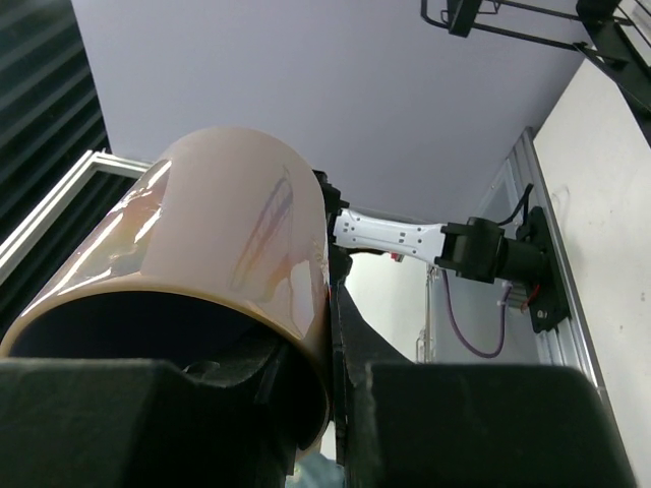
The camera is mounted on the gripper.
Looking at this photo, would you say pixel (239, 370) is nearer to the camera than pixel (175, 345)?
Yes.
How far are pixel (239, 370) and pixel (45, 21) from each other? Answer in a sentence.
Going straight from pixel (239, 370) to pixel (45, 21) covers 292.3cm.
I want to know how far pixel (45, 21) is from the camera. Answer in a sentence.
Along the camera's viewing axis, pixel (45, 21) is 219.2cm out.
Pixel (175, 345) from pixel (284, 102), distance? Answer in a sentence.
The segment joining pixel (175, 345) and pixel (284, 102) has a length of 71.5cm.
